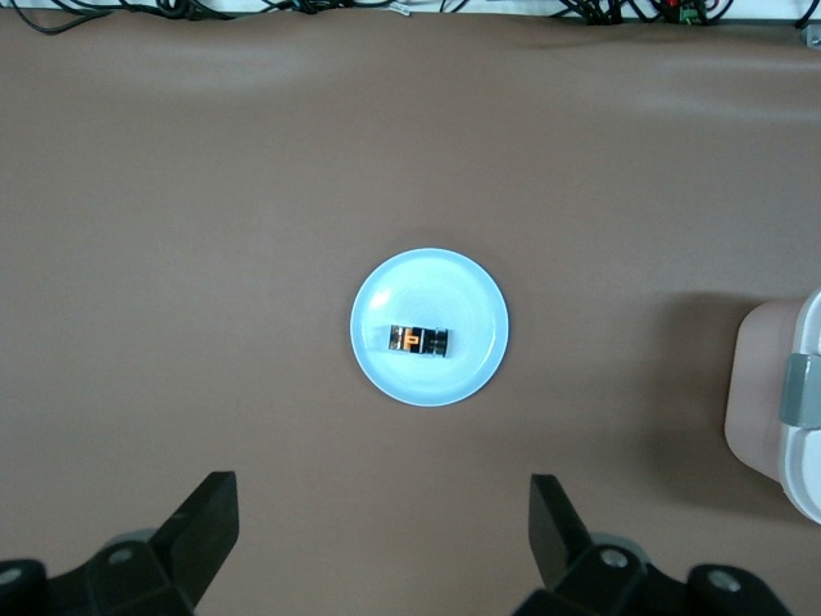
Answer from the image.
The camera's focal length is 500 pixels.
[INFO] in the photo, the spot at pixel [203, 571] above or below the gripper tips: Below.
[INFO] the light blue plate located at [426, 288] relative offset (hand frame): 2.4 cm right, 5.4 cm up, 44.3 cm forward.
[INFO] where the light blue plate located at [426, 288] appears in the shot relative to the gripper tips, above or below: Above.
